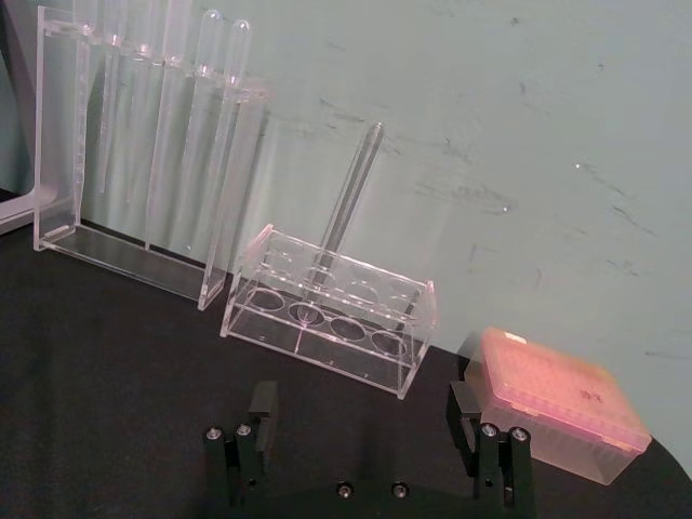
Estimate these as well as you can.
depth difference (the point at <649, 404> farther than the point at <191, 16>): 4.8in.
depth reading for the point at <654, 56>: 11.9in.
the point at <240, 261> or the point at <446, 209> farther away: The point at <446, 209>.
